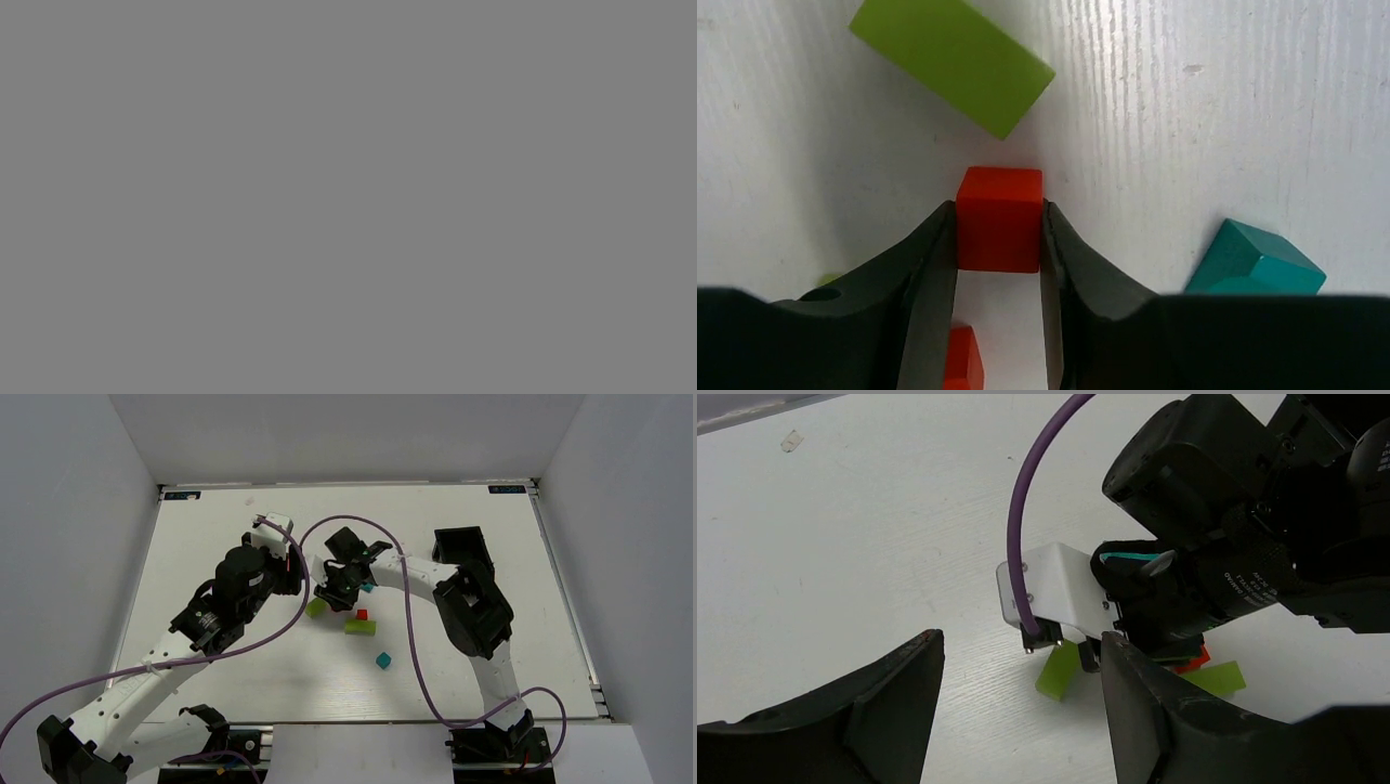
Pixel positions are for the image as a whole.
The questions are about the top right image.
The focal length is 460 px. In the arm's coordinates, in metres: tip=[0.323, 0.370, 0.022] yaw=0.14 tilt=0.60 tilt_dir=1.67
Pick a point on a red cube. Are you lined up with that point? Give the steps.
Red cube: at (999, 225)
Where the gripper would land if lowered vertically: (1000, 213)
Offset right in the picture ≈ 0.000 m
Offset up in the picture ≈ 0.003 m
Picture right, in the arm's axes = (cos(yaw), sin(yaw)) = (cos(0.14), sin(0.14)) = (0.990, 0.140)
Picture up, in the arm's axes = (-sin(yaw), cos(yaw)) = (-0.140, 0.990)
Move = offset right * picture right + offset up * picture up = 0.000 * (0.990, 0.140) + 0.003 * (-0.140, 0.990) = (0.000, 0.003) m
Target = tip + move = (0.323, 0.370) + (0.000, 0.003) = (0.323, 0.373) m
Distance to move = sqrt(0.000^2 + 0.003^2) = 0.003 m
Lined up (within 0.02 m)? 0.003 < 0.02, so yes
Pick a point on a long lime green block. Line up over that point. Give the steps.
Long lime green block: at (952, 62)
Where the gripper would land if lowered vertically: (1000, 213)
Offset right in the picture ≈ -0.011 m
Offset up in the picture ≈ 0.050 m
Picture right, in the arm's axes = (cos(yaw), sin(yaw)) = (cos(0.14), sin(0.14)) = (0.990, 0.140)
Picture up, in the arm's axes = (-sin(yaw), cos(yaw)) = (-0.140, 0.990)
Move = offset right * picture right + offset up * picture up = -0.011 * (0.990, 0.140) + 0.050 * (-0.140, 0.990) = (-0.018, 0.048) m
Target = tip + move = (0.323, 0.370) + (-0.018, 0.048) = (0.305, 0.418) m
Distance to move = sqrt((-0.018)^2 + 0.048^2) = 0.051 m
Lined up before the move (within 0.02 m)? 0.051 >= 0.02, so no
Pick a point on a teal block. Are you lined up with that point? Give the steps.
Teal block: at (1253, 260)
Where the gripper would land if lowered vertically: (1000, 213)
Offset right in the picture ≈ 0.080 m
Offset up in the picture ≈ -0.010 m
Picture right, in the arm's axes = (cos(yaw), sin(yaw)) = (cos(0.14), sin(0.14)) = (0.990, 0.140)
Picture up, in the arm's axes = (-sin(yaw), cos(yaw)) = (-0.140, 0.990)
Move = offset right * picture right + offset up * picture up = 0.080 * (0.990, 0.140) + (-0.010) * (-0.140, 0.990) = (0.081, 0.001) m
Target = tip + move = (0.323, 0.370) + (0.081, 0.001) = (0.404, 0.371) m
Distance to move = sqrt(0.081^2 + 0.001^2) = 0.081 m
Lined up (within 0.02 m)? 0.081 >= 0.02, so no
